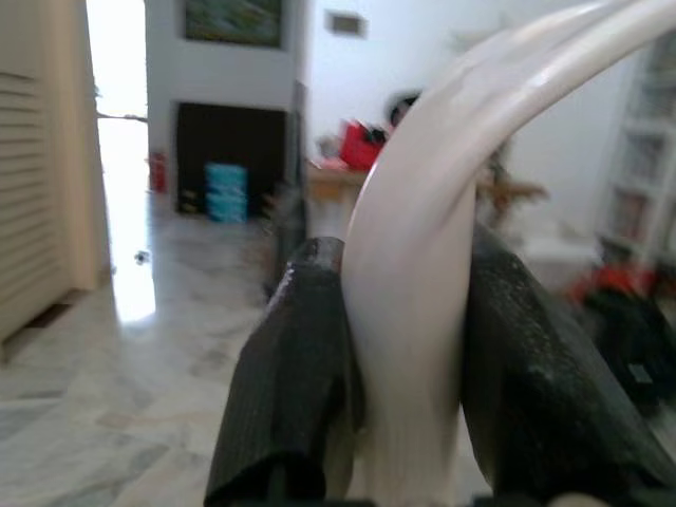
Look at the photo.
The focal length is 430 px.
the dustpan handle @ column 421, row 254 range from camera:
6.1 centimetres
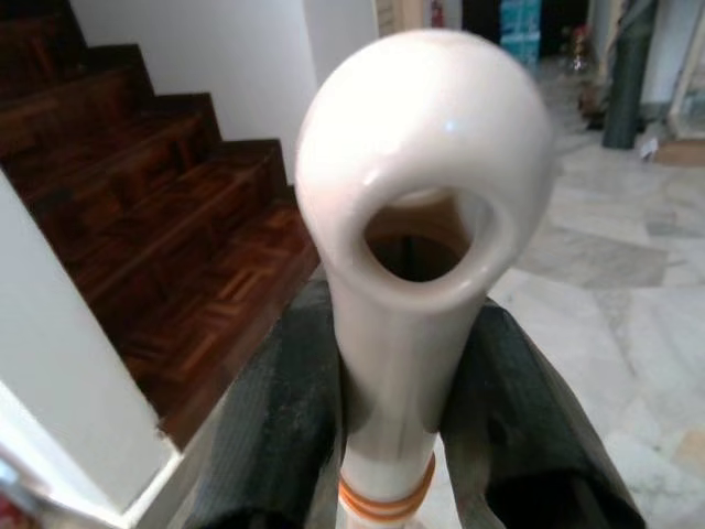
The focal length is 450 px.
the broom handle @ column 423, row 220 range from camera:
6.3 centimetres
